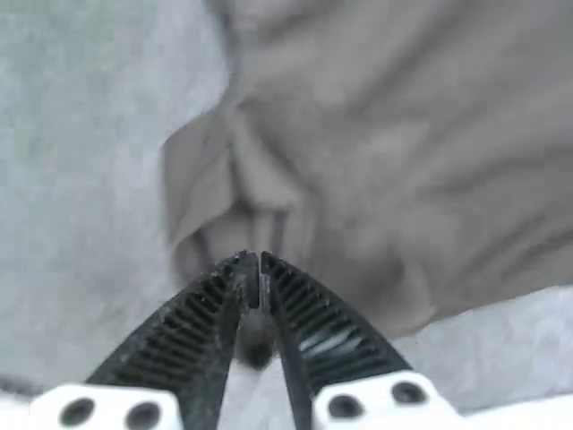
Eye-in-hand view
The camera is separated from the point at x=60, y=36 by 14.0 centimetres.
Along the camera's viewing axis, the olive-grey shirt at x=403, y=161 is 15.8 centimetres out.
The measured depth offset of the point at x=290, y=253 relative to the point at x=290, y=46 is 2.4 centimetres.
